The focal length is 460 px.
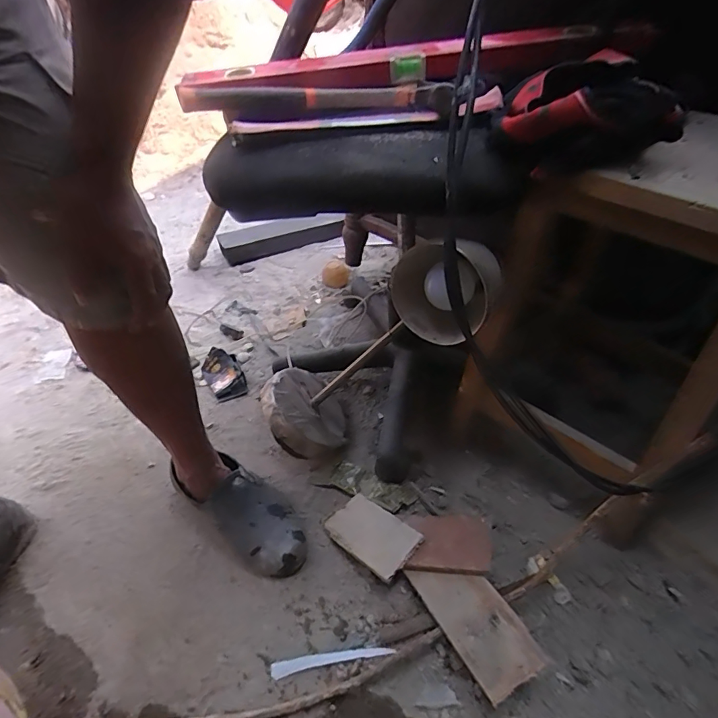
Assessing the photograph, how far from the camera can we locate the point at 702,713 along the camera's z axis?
0.50 meters

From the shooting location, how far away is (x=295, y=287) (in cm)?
119.2

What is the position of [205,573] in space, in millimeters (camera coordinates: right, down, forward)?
(-219, 306, 654)

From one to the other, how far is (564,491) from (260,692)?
48.9cm

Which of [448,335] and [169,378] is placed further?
[169,378]

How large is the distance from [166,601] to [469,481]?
1.568 feet

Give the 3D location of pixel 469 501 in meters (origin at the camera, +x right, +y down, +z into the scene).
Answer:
(0.172, 0.222, 0.715)

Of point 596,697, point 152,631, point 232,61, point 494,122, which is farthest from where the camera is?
point 232,61

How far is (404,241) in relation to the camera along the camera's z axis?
27.90 inches

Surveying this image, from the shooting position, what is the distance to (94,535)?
0.70 metres

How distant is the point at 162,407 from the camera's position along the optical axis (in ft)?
2.06

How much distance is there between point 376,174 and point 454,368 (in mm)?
505

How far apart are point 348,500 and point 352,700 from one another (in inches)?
10.26

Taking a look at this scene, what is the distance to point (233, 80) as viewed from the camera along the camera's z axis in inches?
22.91

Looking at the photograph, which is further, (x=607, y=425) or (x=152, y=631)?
(x=607, y=425)

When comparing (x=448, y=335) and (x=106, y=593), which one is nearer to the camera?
(x=448, y=335)

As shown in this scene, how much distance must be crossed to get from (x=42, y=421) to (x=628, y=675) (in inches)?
40.30

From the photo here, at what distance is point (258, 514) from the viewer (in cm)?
67.9

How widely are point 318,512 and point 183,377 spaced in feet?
0.96

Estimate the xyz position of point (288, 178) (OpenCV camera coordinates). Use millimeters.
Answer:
(-77, -199, 504)

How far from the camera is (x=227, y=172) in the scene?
53.3cm

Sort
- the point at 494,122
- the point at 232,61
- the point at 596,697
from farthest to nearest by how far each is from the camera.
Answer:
the point at 232,61 > the point at 596,697 > the point at 494,122

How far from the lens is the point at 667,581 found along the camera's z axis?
1.934ft
